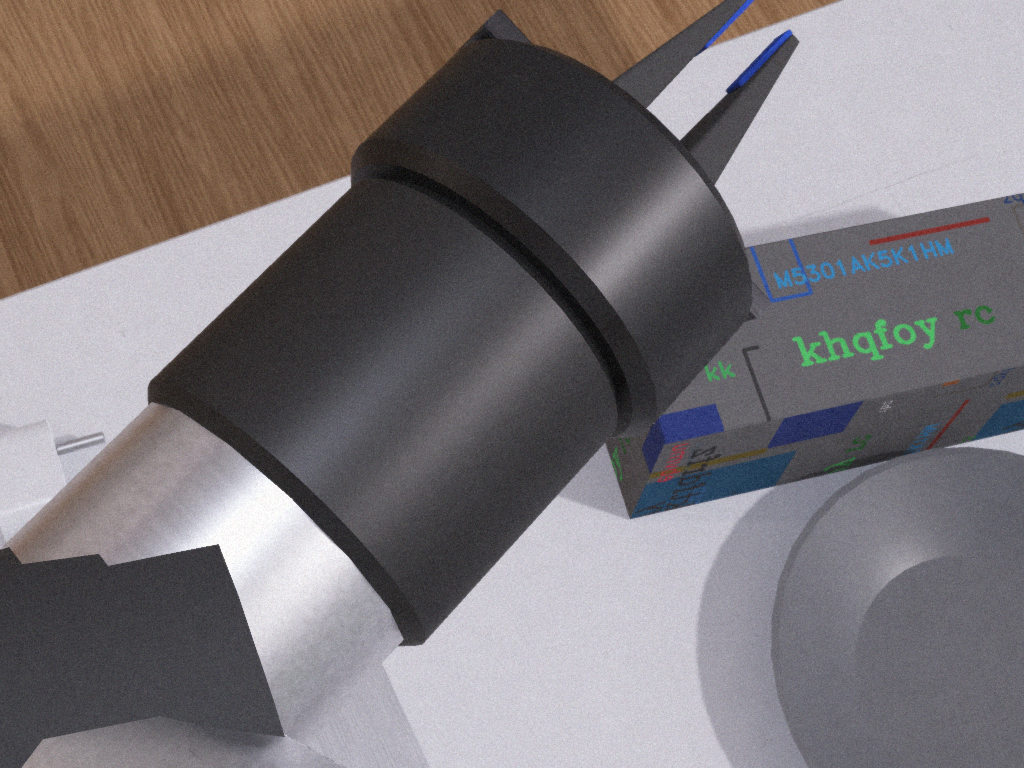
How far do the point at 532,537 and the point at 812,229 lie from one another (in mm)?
185

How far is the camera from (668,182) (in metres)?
0.334

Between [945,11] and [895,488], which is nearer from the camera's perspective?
[895,488]

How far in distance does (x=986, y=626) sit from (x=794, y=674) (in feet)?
0.280

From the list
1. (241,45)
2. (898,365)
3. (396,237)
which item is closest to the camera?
(396,237)

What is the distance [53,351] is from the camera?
0.669 metres

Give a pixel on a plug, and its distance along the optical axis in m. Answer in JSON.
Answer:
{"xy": [32, 471], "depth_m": 0.621}

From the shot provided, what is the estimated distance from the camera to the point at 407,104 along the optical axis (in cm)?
35.5

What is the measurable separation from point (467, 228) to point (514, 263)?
11 millimetres

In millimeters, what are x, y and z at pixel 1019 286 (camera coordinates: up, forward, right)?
(36, 640, 186)

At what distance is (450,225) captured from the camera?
12.97 inches

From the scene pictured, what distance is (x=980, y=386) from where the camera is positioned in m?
0.635

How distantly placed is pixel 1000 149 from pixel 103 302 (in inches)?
15.19

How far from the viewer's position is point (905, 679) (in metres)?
0.643

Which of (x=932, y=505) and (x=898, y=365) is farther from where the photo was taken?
(x=932, y=505)

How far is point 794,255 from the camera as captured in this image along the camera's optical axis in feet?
2.085

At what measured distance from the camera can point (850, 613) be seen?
649 mm

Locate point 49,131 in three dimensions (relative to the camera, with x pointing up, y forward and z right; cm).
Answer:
(24.0, 165.3, -43.9)
